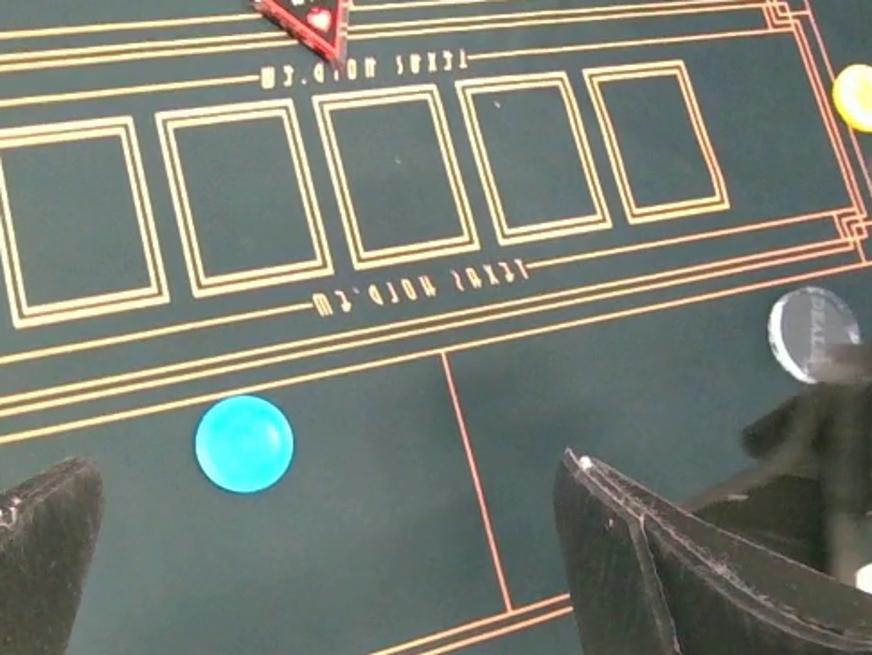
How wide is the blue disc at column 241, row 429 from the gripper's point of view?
5.2 centimeters.
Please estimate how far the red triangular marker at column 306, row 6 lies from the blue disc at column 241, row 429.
25.6 centimeters.
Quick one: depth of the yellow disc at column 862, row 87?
55.8 centimeters.
